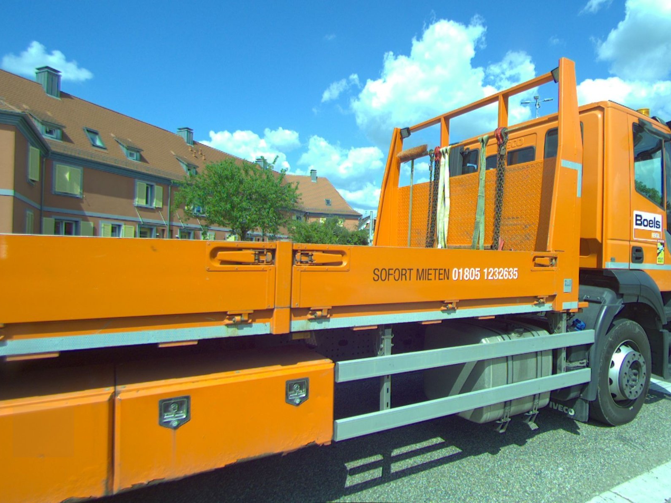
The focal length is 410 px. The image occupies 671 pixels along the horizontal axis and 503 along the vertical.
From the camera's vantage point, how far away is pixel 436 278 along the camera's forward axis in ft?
7.85

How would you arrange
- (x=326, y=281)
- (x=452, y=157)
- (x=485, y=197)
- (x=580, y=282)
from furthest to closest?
(x=452, y=157), (x=580, y=282), (x=485, y=197), (x=326, y=281)

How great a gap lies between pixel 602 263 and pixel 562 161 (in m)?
1.10

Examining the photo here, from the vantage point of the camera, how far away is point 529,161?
3.47m

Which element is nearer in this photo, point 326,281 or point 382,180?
point 326,281

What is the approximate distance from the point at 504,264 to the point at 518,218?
1067mm

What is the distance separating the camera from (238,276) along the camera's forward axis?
1874mm

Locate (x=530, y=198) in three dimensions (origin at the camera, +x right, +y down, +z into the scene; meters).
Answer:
(1.69, -0.44, 3.47)

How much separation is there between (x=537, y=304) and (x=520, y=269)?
1.27ft

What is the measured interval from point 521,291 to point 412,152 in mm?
2501

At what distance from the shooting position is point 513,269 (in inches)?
107

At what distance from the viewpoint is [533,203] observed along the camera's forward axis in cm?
342

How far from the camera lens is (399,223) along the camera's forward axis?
17.1 feet

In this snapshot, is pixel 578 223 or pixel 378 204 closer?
pixel 578 223

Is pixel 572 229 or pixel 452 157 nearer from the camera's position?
pixel 572 229

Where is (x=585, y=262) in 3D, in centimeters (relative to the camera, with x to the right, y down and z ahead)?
(232, 10, 368)

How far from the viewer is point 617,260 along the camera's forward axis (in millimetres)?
3666

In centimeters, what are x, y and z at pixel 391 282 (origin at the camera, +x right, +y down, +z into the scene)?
(31, 16, 225)

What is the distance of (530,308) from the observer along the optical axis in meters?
2.91

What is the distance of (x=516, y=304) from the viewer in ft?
9.24

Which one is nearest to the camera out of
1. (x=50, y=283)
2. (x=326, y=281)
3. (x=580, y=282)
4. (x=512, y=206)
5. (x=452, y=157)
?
(x=50, y=283)

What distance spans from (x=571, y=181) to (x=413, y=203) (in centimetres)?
198

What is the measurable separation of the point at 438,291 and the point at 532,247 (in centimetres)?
150
